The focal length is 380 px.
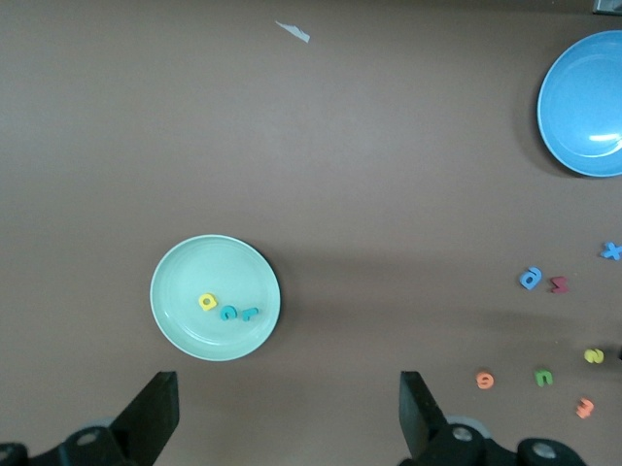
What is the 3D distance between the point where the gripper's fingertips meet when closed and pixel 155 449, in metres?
0.058

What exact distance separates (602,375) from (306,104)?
0.633 metres

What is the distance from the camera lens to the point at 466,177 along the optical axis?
561 mm

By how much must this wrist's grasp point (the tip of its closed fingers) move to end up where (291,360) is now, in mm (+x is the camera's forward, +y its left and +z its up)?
(443, 27, -138)

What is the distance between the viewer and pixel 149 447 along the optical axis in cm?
12.4

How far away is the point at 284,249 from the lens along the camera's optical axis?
1.913 feet

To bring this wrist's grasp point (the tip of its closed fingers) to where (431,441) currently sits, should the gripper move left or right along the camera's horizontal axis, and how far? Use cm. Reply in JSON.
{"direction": "right", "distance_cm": 4.5}

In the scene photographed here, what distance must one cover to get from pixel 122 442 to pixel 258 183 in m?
0.481

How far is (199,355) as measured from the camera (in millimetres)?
581

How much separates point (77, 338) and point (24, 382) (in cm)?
12.1

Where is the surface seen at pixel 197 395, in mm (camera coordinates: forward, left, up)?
(619, 192, -262)

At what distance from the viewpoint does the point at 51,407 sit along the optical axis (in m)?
0.627

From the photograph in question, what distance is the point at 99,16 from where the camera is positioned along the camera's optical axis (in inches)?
21.23

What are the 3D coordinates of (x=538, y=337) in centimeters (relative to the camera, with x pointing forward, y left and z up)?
(59.3, -35.7, -16.0)

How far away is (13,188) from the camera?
0.577 m

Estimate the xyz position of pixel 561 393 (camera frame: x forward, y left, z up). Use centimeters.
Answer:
(60.6, -40.1, -25.5)

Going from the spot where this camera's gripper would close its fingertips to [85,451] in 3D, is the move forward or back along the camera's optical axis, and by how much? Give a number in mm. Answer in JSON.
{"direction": "back", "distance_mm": 67}

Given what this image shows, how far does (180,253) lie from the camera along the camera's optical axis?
571 millimetres

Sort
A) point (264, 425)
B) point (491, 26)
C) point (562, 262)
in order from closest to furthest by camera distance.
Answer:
point (491, 26), point (562, 262), point (264, 425)

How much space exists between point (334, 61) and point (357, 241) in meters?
0.265

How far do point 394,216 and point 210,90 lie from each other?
330mm

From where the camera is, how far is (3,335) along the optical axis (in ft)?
2.002

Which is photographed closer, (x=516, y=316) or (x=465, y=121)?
(x=465, y=121)

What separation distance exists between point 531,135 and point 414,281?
0.275 metres

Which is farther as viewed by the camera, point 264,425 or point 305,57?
point 264,425

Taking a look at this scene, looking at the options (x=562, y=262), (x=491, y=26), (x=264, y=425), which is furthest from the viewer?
(x=264, y=425)

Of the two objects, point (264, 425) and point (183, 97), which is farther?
point (264, 425)
